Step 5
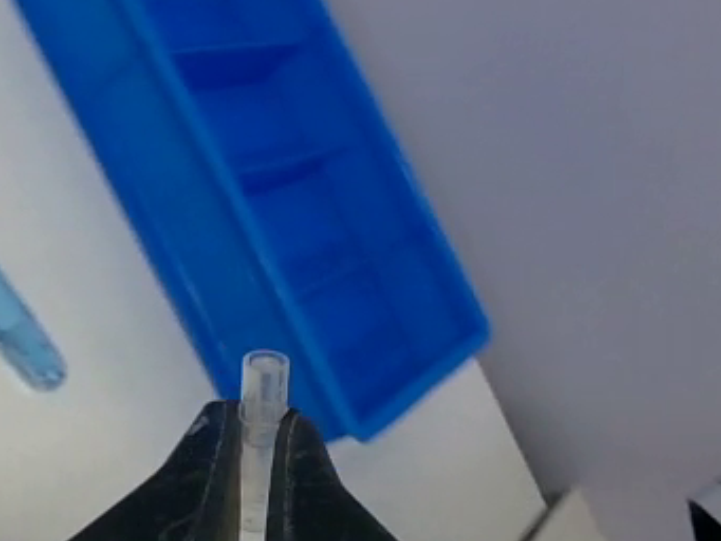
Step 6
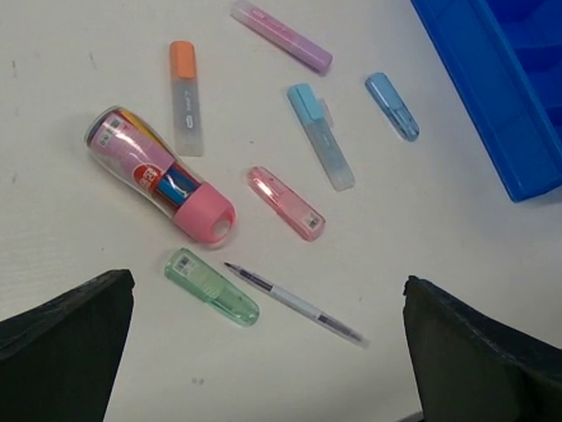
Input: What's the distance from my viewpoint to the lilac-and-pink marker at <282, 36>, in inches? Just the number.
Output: 20.8
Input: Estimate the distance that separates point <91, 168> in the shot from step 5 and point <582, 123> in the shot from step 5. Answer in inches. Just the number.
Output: 16.1
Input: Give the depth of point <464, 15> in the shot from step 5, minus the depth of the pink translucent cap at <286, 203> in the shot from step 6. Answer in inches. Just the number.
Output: 11.4
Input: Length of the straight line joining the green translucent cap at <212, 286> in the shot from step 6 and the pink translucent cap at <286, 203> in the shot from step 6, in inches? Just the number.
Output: 4.1
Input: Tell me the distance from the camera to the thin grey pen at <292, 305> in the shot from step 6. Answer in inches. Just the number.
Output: 16.8
